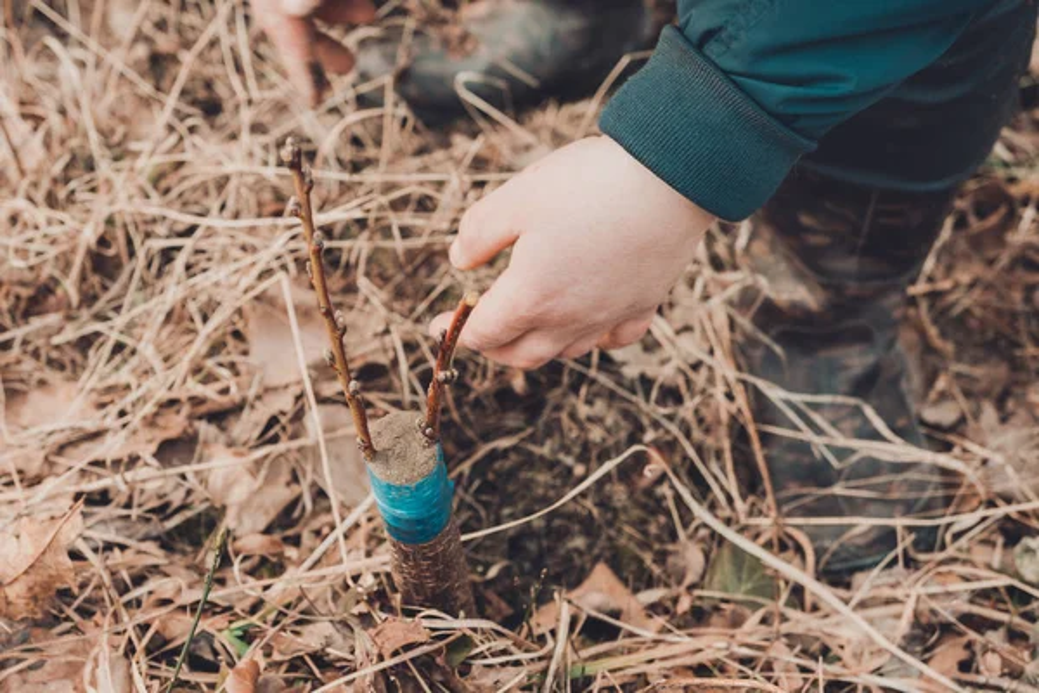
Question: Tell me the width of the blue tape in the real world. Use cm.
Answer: Just about 3.4 cm.

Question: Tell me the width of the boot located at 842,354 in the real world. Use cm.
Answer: Just about 9.7 cm.

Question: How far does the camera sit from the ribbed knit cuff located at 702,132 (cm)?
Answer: Close to 61.8 cm.

